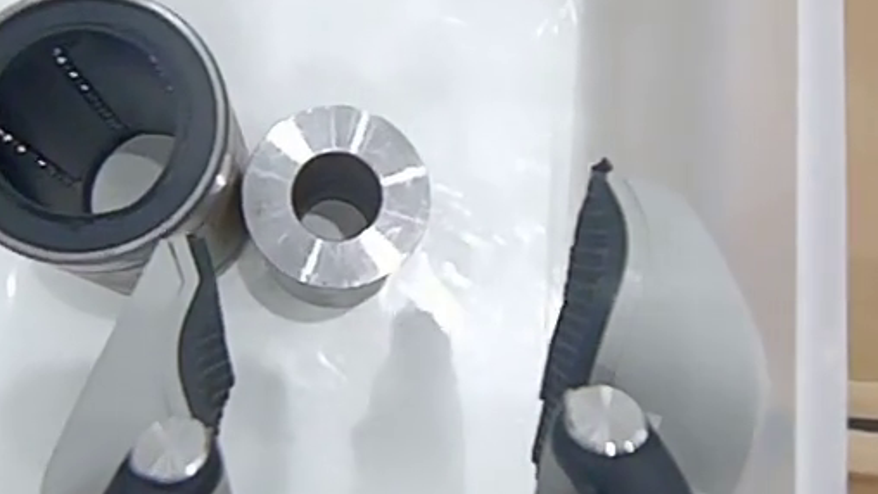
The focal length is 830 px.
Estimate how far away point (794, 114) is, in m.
0.134
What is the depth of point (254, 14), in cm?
22.7
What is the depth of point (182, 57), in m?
0.152
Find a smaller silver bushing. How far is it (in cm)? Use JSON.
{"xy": [337, 194], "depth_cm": 18.5}
